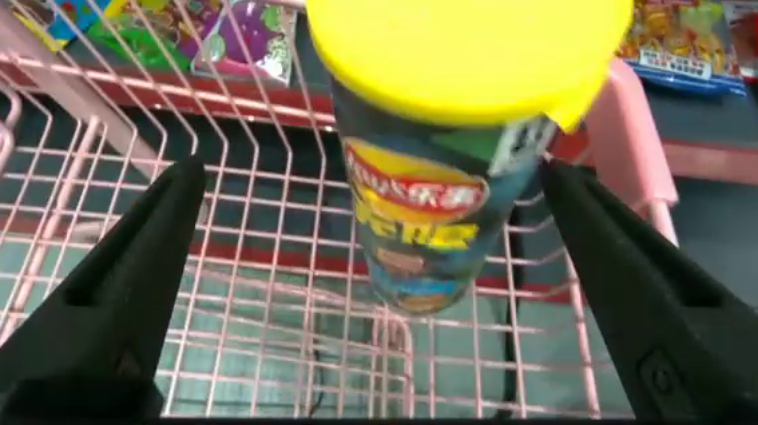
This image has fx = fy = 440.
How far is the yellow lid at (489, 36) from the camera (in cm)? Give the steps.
Real size ~ 6.7 cm
Endpoints: (313, 36), (622, 36)
Size in pixels = 622 - 313 = 309 px
Depth = focal length * real size / size in pixels = 440 * 6.7 / 309 = 9.5 cm
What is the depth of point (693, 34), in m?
0.48
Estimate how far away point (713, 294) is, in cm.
8.1
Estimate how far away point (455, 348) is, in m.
0.84
